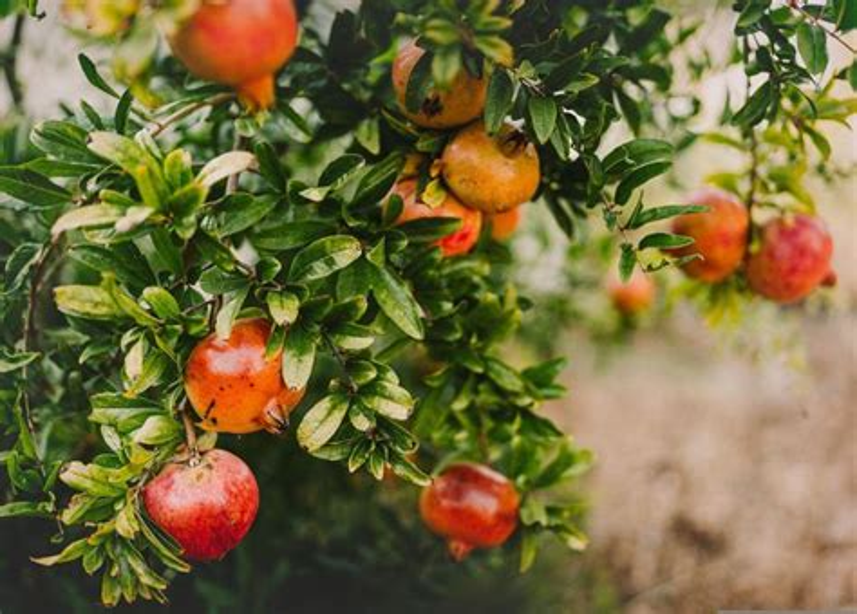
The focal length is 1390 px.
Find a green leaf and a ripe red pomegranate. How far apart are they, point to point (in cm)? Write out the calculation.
Green leaf: at (662, 213), depth ~ 91.5 cm
Ripe red pomegranate: at (239, 381), depth ~ 85.3 cm
Difference in the image plane ~ 29.1 cm
Depth difference = 91.5 - 85.3 = 6.2 cm
Total distance = sqrt(difference in the image plane**2 + depth difference**2) = sqrt(29.1**2 + 6.2**2) = 29.8 cm
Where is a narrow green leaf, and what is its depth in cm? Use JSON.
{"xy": [396, 302], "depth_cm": 90.2}
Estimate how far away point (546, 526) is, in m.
1.133
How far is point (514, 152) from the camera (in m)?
0.925
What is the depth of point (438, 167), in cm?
93.9
